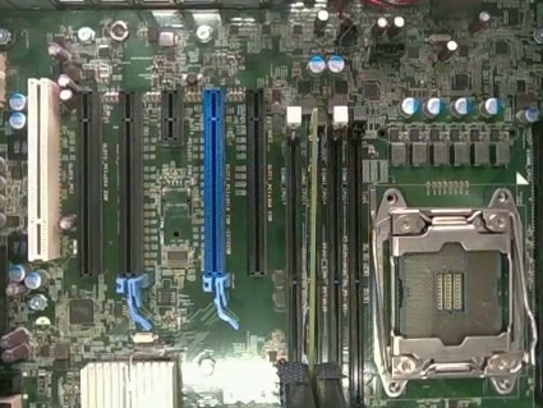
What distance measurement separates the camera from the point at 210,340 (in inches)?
9.99

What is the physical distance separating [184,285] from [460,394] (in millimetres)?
150

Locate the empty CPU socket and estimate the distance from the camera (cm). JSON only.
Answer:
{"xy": [452, 289], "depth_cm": 25.0}

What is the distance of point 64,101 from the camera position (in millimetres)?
246

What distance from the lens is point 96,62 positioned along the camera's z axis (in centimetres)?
25.3

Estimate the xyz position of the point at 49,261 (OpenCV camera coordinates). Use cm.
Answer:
(-11.1, 2.9, 25.4)

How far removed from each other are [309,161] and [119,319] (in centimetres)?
12.3

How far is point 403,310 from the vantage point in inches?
9.86

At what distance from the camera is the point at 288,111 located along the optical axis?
0.769ft

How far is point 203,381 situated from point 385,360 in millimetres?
91

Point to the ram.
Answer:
(313,235)

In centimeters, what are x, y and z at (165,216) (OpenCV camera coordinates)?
(-5.3, 0.6, 25.3)

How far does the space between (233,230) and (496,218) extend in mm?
131

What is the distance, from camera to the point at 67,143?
25.3 cm

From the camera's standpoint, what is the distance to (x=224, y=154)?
25.0 cm

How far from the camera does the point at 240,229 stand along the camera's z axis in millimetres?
253
